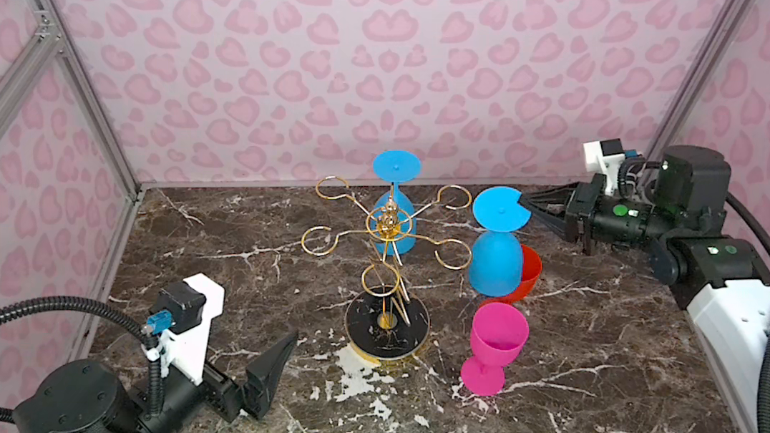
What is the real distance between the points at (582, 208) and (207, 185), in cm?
87.5
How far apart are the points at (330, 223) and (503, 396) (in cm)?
49.2
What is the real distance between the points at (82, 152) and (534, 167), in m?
0.980
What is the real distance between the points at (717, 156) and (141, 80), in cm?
97.6
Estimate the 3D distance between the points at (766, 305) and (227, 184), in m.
1.036
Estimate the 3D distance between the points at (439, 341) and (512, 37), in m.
0.579
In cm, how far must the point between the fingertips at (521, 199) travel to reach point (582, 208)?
10.3
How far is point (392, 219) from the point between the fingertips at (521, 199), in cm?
17.7
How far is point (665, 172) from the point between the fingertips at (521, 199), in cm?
17.8
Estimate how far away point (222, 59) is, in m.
1.031
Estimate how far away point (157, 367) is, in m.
0.419
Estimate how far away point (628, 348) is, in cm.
96.4
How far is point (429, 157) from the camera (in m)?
1.215
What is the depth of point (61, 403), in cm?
37.7
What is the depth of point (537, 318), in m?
1.010
